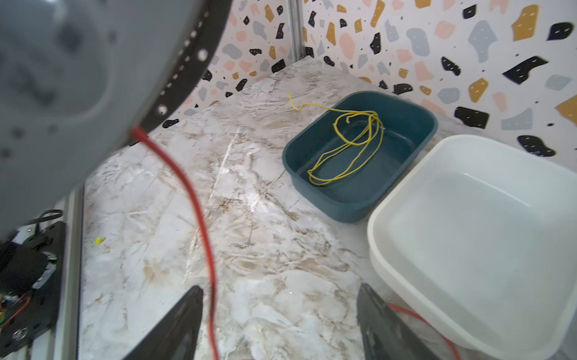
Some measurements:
Query: Which has more distance from the camera: the surface at <514, 306> or the surface at <75, 256>?
Result: The surface at <75, 256>
Query: Check whether the surface at <422, 211> lies at a greater depth than the surface at <365, 166>.
Result: No
Query: Estimate depth: the surface at <397, 62>.
Result: 48 cm
Query: Kindly provide the distance between the surface at <422, 211> and the surface at <353, 138>.
Result: 18 cm
Query: Which object lies further away from the lens, the surface at <445, 206> or the surface at <353, 138>?
Result: The surface at <353, 138>
Query: Based on this photo, what's the distance between the surface at <75, 256> and the surface at <365, 166>?
Result: 53 cm
